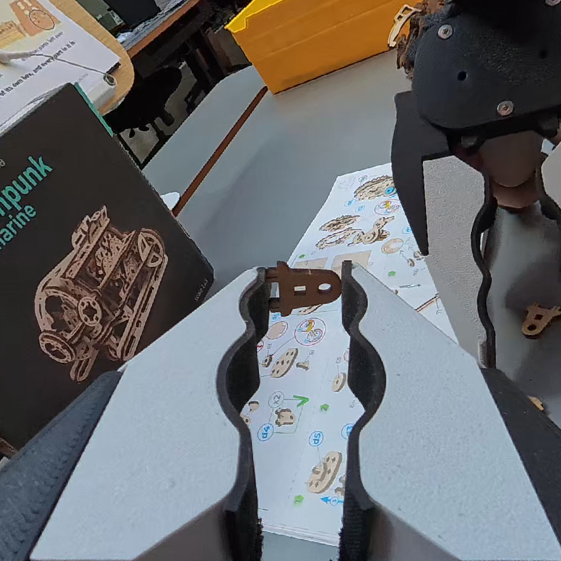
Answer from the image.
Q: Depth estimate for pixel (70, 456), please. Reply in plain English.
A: Roughly 78 millimeters.
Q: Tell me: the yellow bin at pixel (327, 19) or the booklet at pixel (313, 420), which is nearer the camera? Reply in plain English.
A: The booklet is closer.
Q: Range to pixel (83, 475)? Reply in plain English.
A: 75 millimeters from the camera.
